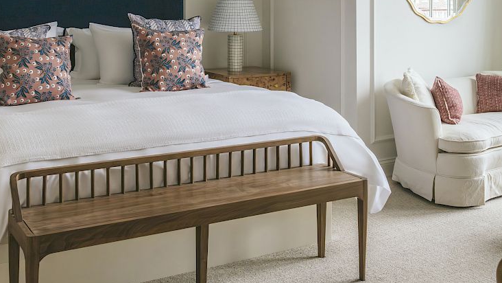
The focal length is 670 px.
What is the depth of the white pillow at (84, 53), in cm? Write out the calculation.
Edge pixels: (79, 28), (87, 80)
Real size: about 33.5 cm
Size in the image = sqrt((87 - 79)^2 + (80 - 28)^2) = 53 px
Depth = focal length * real size / size in the image = 670 * 33.5 / 53 = 423.5 cm
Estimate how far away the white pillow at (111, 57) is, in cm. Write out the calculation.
Edge pixels: (111, 26), (111, 84)
Real size: about 35.5 cm
Size in the image = 84 - 26 = 58 px
Depth = focal length * real size / size in the image = 670 * 35.5 / 58 = 410.1 cm
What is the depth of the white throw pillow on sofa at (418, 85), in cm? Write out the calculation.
Edge pixels: (401, 80), (433, 102)
Real size: about 25.1 cm
Size in the image = sqrt((433 - 401)^2 + (102 - 80)^2) = 39 px
Depth = focal length * real size / size in the image = 670 * 25.1 / 39 = 431.2 cm
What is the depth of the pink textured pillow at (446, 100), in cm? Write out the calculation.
Edge pixels: (436, 76), (454, 124)
Real size: about 32.0 cm
Size in the image = sqrt((454 - 436)^2 + (124 - 76)^2) = 51 px
Depth = focal length * real size / size in the image = 670 * 32.0 / 51 = 420.4 cm
